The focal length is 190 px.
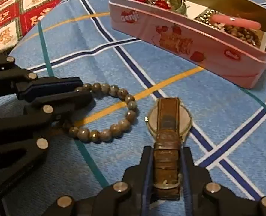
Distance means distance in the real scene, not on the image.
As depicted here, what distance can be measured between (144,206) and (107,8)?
26.8 cm

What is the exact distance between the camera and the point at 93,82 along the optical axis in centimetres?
16.8

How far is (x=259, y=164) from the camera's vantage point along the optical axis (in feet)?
0.370

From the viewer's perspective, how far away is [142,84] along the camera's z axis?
166 mm

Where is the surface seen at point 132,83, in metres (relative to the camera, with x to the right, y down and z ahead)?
(-0.001, -0.022, 0.167)

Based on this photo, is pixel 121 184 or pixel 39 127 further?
pixel 39 127

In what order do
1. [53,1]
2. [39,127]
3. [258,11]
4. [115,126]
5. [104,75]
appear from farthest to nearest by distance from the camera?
[53,1]
[258,11]
[104,75]
[115,126]
[39,127]

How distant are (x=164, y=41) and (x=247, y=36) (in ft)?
0.352

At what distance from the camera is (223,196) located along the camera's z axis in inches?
2.57

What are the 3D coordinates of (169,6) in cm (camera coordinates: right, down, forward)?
(4.6, -14.4, 22.8)

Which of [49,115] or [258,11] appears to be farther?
[258,11]

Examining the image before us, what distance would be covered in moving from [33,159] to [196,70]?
163 mm

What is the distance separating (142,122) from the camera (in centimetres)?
14.3

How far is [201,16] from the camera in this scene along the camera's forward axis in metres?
0.243

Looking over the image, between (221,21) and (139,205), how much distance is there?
0.218 m

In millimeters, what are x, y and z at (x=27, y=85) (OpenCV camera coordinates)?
(-80, -16, 122)

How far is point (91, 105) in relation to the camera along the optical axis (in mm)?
155

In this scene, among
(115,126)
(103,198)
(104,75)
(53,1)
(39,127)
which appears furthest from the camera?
(53,1)

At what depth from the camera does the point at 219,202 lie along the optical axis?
2.45 inches

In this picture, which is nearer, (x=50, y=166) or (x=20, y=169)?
(x=20, y=169)

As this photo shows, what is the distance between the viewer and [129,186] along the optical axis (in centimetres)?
7.9

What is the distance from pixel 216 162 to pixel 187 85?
7.6 cm
